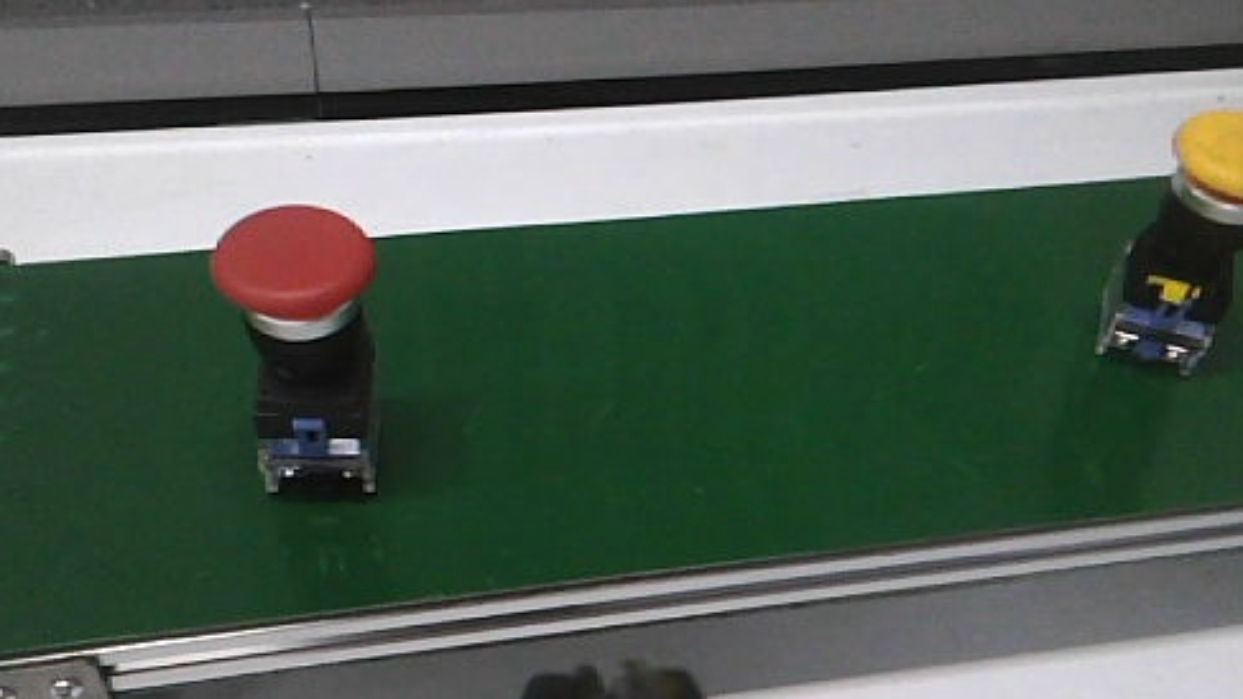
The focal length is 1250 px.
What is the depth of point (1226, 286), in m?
0.375
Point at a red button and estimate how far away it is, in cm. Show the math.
Location: (289, 264)
Opposite edges: (213, 262), (373, 262)
Span in pixels = 373 - 213 = 160 px
Physical span ≈ 3.7 cm
Distance from the camera = focal length · physical span / span in pixels = 1250 · 3.7 / 160 = 28.9 cm
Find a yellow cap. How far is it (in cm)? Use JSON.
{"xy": [1236, 154], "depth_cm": 34.8}
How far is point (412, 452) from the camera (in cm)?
35.9
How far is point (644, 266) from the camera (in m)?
0.416
